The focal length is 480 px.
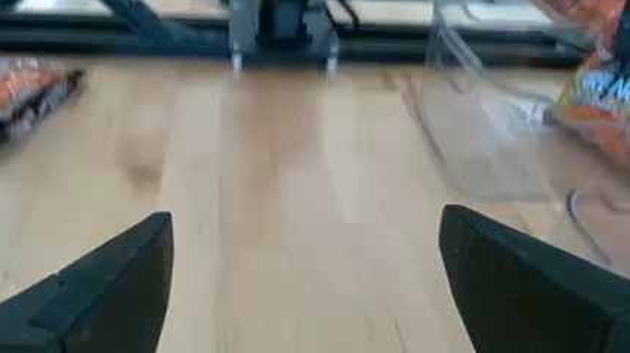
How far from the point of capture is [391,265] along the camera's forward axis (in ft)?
1.15

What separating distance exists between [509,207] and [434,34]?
28.9cm

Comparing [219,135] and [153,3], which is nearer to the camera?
[219,135]

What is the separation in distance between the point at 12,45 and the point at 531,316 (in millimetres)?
569

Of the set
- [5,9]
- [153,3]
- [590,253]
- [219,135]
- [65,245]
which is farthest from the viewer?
[153,3]

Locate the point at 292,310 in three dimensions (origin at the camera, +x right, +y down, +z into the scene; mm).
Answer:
(-15, 85, 309)

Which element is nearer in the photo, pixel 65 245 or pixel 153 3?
pixel 65 245

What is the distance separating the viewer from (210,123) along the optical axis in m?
0.45

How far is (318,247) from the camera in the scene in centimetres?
35.2

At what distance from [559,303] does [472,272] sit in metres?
0.02

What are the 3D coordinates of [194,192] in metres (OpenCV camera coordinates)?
(-0.096, 0.013, 0.374)

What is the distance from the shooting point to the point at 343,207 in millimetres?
385

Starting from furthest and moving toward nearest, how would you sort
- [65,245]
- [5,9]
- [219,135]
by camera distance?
[5,9] > [219,135] > [65,245]

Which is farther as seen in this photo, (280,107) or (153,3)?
(153,3)

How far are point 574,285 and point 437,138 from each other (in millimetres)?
406

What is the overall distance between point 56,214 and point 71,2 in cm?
36.8

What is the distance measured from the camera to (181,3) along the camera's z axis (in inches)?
24.77

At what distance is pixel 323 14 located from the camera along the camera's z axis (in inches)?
22.89

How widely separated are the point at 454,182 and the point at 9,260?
0.35 m

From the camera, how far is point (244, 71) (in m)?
0.52

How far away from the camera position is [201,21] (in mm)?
570

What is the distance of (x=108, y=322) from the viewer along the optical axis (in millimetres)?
66

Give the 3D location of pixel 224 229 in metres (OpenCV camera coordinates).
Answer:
(-0.068, 0.039, 0.350)
